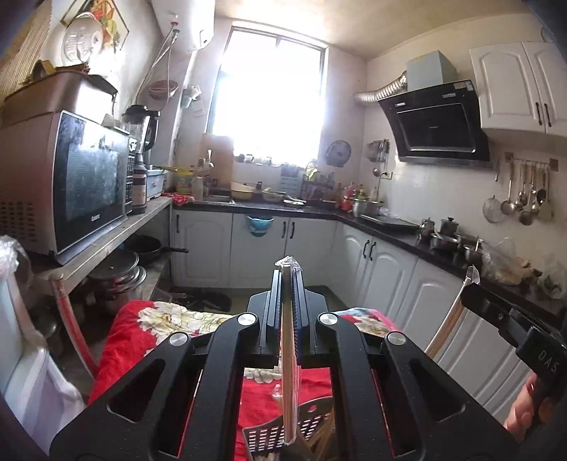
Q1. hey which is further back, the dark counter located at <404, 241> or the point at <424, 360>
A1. dark counter located at <404, 241>

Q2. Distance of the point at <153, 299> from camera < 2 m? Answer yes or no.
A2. yes

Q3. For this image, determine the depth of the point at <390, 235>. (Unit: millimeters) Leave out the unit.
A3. 1202

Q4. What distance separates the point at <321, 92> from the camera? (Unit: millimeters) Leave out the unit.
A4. 2014

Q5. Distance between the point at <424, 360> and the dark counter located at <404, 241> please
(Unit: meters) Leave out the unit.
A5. 1.223

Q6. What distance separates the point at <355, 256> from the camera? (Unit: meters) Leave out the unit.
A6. 1.500

